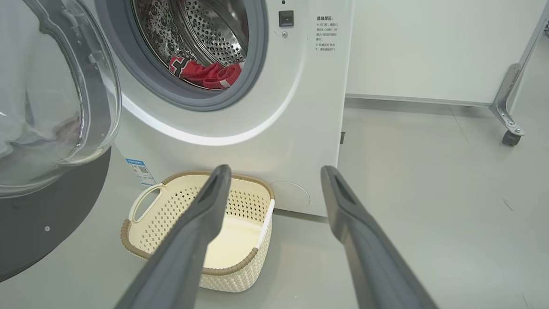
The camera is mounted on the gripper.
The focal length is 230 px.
Ranking the small blue label at 137,167 and point 393,119 by distance from the camera, which comes out farther?

Point 393,119 is the more distant one.

Would point 297,116 be farther from the viewpoint than point 307,206?

no

Quick one: depth of point 165,165?

22.8 inches or so.

